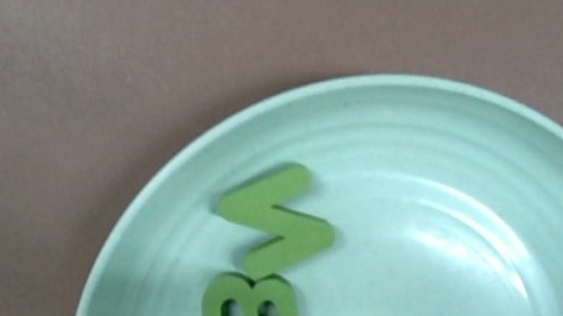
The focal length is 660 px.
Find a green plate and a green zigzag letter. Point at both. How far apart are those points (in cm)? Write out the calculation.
Green plate: at (496, 266), depth ≈ 22.4 cm
Green zigzag letter: at (251, 205), depth ≈ 21.2 cm
Gap in the image plane ≈ 8.6 cm
Depth gap = 22.4 − 21.2 = 1.2 cm
Total distance = √(gap in the image plane² + depth gap²) = √(8.6² + 1.2²) = 8.7 cm
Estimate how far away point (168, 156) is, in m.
0.222
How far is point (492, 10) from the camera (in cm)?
22.7
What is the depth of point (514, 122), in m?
0.204
